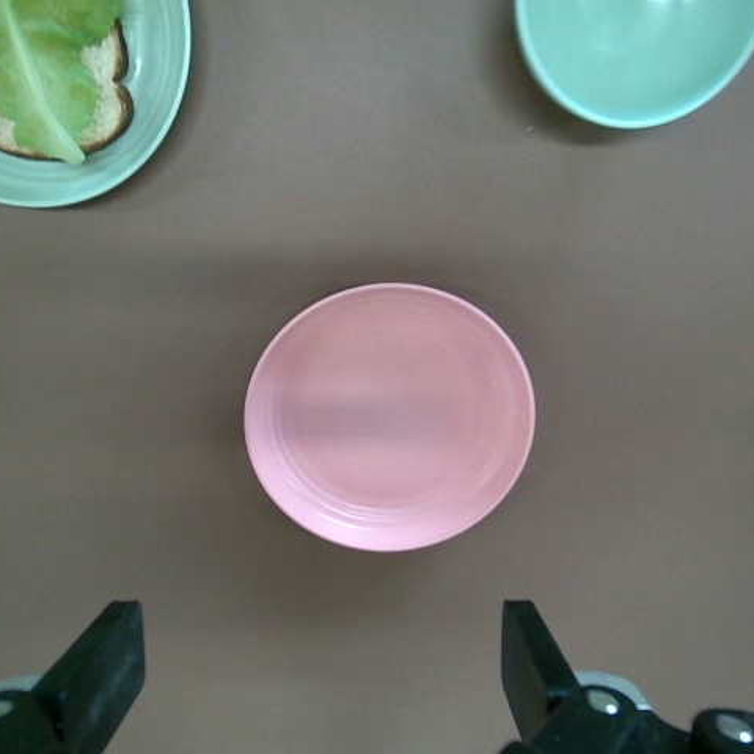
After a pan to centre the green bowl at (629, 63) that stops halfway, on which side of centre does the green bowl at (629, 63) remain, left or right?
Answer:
right
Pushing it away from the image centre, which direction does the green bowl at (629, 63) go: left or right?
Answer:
right
